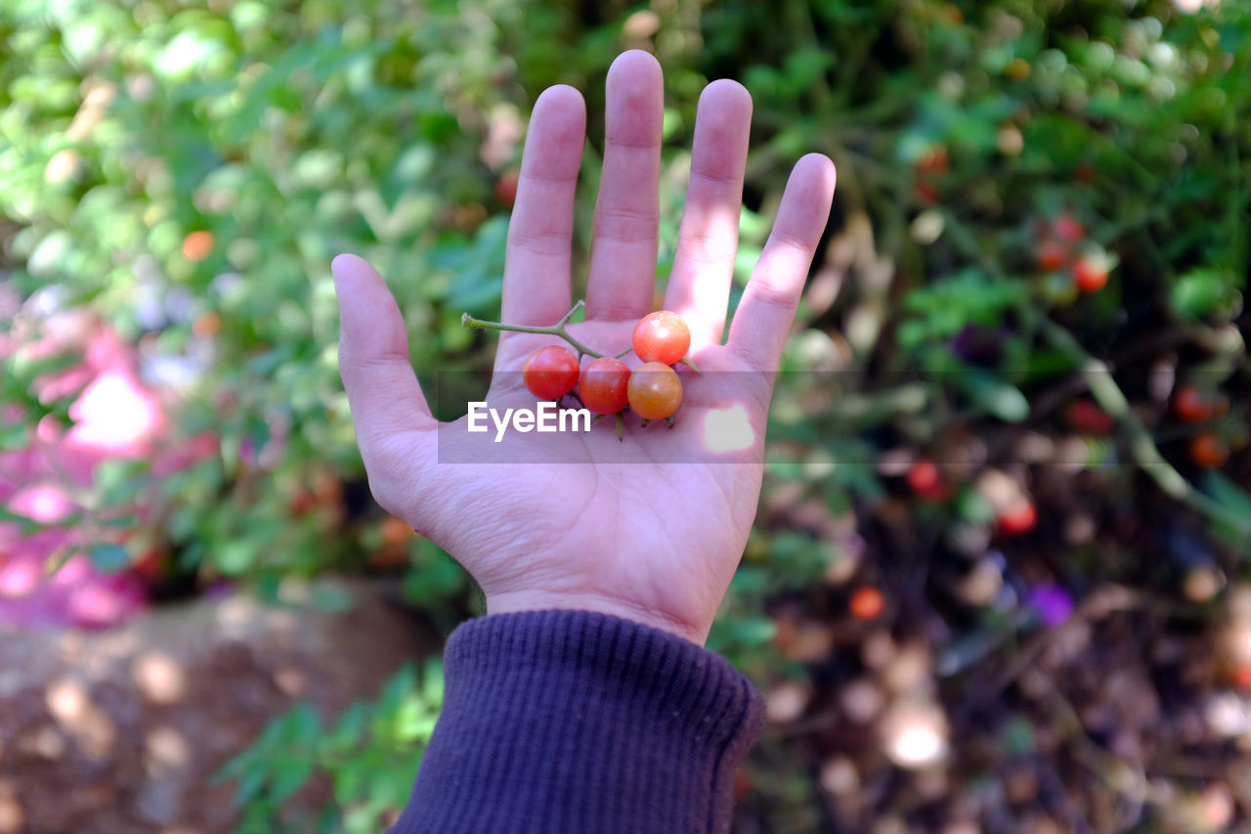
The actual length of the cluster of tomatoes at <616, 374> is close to 0.050 m.
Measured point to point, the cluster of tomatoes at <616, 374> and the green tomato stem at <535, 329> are 0.030 m apart.
